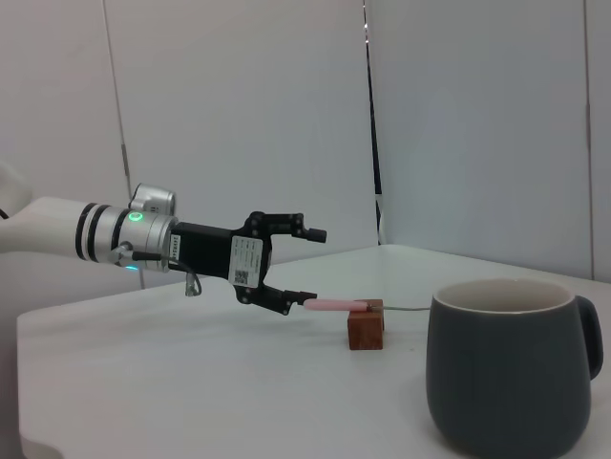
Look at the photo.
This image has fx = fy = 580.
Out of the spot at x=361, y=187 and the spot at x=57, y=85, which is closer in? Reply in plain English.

The spot at x=57, y=85 is closer.

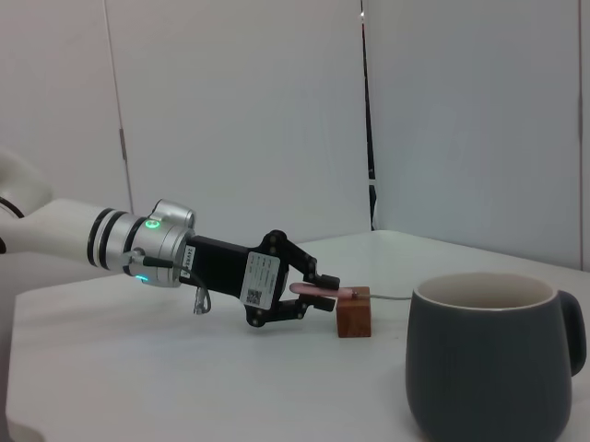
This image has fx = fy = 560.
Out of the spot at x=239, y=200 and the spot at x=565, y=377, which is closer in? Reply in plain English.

The spot at x=565, y=377 is closer.

